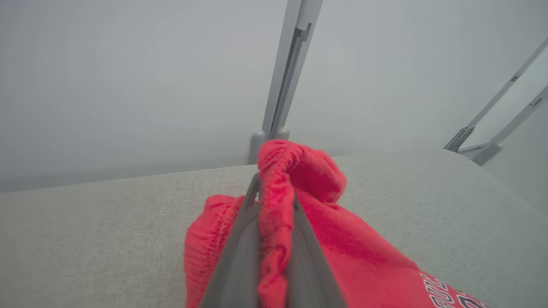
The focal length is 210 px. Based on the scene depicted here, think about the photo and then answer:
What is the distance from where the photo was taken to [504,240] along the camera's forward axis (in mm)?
270

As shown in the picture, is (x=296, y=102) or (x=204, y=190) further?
(x=296, y=102)

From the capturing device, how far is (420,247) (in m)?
0.232

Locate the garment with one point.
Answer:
[321,239]

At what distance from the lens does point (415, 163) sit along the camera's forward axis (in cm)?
37.7

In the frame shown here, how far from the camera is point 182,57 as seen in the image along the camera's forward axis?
1.187 ft

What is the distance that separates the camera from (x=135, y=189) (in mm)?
227

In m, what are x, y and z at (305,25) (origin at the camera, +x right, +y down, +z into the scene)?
(0.063, -0.277, 0.414)

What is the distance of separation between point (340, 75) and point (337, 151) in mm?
291

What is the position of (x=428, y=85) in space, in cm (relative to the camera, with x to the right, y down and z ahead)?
(50.1, -25.7, 66.7)

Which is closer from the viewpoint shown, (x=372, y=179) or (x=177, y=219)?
(x=177, y=219)

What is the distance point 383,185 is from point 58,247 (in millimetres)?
370

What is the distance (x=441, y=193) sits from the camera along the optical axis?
32.0 centimetres

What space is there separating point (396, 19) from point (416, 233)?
0.486 metres

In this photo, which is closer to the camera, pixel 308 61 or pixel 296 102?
pixel 308 61

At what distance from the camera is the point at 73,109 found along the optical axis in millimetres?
346

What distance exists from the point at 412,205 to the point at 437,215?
35 mm

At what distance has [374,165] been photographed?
0.348m
